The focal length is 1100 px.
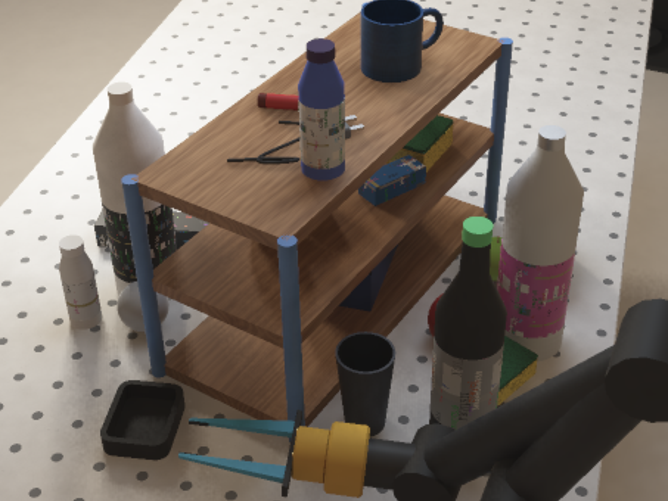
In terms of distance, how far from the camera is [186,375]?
53.17 inches

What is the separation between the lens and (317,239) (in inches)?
52.55

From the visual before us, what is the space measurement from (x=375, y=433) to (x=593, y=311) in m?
0.363

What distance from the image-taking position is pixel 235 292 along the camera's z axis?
1.259 metres

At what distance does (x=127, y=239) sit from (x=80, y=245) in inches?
2.45

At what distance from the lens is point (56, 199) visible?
5.497ft

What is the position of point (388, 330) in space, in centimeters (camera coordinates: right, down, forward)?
(7.0, 10.3, 142.3)

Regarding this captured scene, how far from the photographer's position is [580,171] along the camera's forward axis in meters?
1.714

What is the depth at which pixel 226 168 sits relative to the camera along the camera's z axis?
1212mm

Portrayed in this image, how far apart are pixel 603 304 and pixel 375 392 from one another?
0.398m

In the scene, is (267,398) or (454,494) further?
(267,398)

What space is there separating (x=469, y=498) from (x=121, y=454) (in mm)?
398

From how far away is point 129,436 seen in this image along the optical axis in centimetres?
129.2

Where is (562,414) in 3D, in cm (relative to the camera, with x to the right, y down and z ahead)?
(19.2, 13.8, 93.1)

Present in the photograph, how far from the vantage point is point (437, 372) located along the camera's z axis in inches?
47.85

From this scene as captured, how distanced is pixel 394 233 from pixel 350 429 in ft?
0.959

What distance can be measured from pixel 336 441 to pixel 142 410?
0.305 m

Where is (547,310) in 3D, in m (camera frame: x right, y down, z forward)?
(0.258, 0.072, 1.334)

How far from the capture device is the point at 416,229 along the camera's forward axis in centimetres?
157.5
